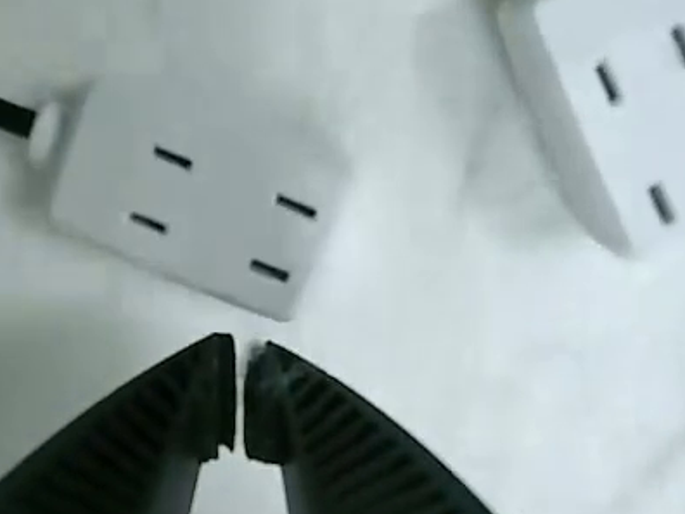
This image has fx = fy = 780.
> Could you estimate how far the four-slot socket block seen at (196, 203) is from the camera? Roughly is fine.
Approximately 156 mm.
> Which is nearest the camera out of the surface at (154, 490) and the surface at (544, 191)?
The surface at (154, 490).
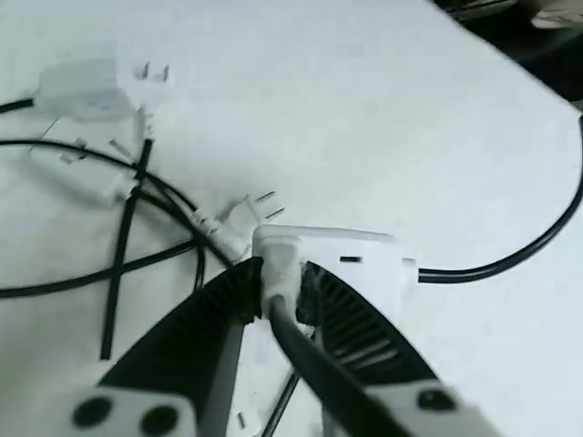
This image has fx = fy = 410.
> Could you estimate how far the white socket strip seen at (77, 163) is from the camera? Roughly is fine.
Approximately 251 mm.
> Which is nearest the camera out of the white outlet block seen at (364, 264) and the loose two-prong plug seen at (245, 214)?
The white outlet block.
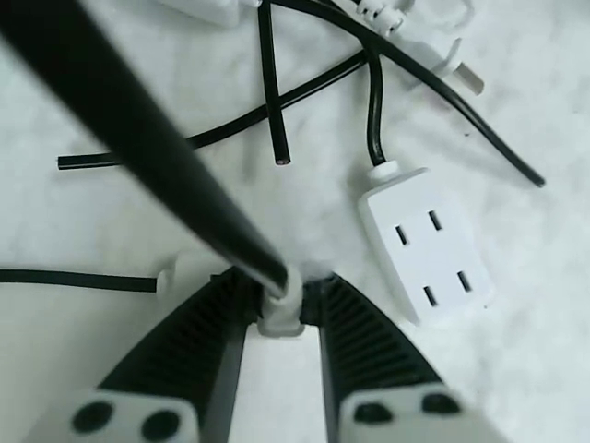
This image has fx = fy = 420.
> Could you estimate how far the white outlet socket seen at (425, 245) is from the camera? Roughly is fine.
Approximately 138 mm.
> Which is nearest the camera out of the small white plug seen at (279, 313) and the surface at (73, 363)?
The small white plug seen at (279, 313).
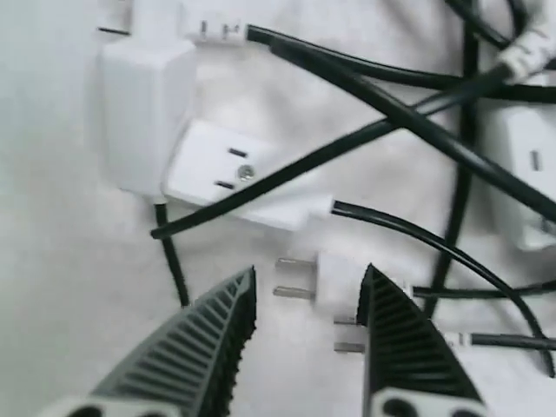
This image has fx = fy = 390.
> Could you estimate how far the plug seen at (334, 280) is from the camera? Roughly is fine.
Approximately 156 mm.
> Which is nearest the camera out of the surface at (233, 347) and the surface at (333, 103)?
The surface at (233, 347).
